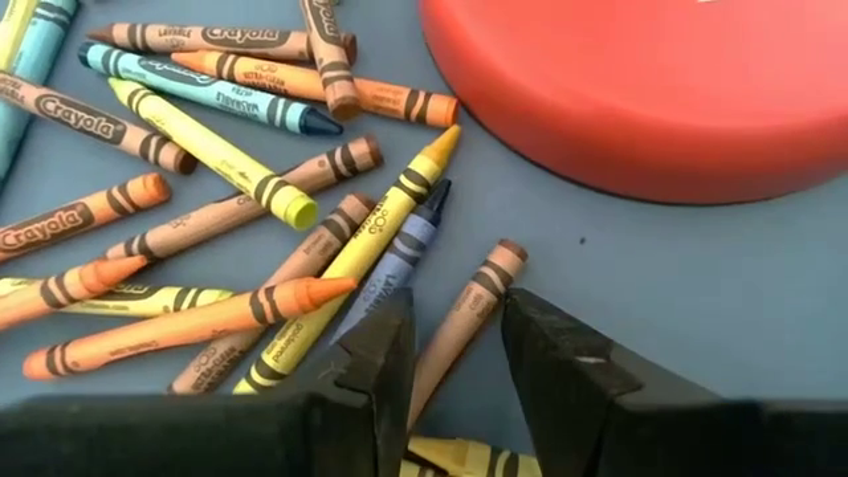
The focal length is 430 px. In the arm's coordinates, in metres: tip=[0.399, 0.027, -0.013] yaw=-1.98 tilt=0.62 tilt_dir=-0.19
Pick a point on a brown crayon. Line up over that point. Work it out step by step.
Brown crayon: at (463, 318)
Spot straight below the gripper: (467, 312)
Offset right in the picture ~ -0.001 m
Offset up in the picture ~ -0.002 m
Picture right, in the arm's axes = (cos(yaw), sin(yaw)) = (cos(-1.98), sin(-1.98)) = (-0.398, -0.917)
Picture up, in the arm's axes = (-sin(yaw), cos(yaw)) = (0.917, -0.398)
Move = offset right * picture right + offset up * picture up = -0.001 * (-0.398, -0.917) + (-0.002) * (0.917, -0.398) = (-0.001, 0.002) m
Target = tip + move = (0.399, 0.027) + (-0.001, 0.002) = (0.398, 0.029) m
Length of the move = sqrt((-0.001)**2 + 0.002**2) = 0.002 m
Lined up already (within 0.02 m)? 0.002 < 0.02, so yes
